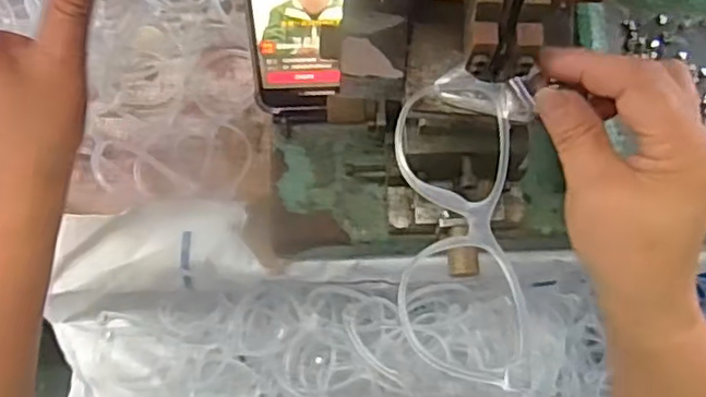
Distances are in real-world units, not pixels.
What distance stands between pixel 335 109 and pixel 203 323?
0.284m

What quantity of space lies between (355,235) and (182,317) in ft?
0.864

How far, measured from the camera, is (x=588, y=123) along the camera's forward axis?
0.281m

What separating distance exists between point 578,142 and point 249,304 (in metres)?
0.373

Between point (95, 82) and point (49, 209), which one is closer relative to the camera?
point (49, 209)

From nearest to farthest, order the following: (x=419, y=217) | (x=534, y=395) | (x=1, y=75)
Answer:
(x=1, y=75) < (x=419, y=217) < (x=534, y=395)

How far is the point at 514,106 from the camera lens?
0.306 meters

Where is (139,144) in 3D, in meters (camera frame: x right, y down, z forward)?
(-0.157, -0.040, 0.510)

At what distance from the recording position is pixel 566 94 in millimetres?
282

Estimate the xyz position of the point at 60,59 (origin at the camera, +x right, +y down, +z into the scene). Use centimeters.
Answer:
(-13.1, -6.3, 31.0)

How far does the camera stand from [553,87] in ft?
0.933

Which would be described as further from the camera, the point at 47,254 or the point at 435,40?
the point at 47,254

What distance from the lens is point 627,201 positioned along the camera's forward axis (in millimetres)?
261

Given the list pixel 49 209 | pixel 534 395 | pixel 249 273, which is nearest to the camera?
pixel 49 209

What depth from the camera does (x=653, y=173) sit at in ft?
0.850

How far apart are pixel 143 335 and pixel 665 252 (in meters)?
0.477

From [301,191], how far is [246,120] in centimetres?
9.2

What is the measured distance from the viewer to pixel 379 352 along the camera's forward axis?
0.533 m

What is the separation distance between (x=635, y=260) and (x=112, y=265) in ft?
1.152

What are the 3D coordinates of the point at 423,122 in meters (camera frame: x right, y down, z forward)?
(0.038, -0.040, 0.358)

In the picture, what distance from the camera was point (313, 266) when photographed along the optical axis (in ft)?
1.571

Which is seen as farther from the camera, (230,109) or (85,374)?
(85,374)

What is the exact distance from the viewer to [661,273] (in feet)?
0.867
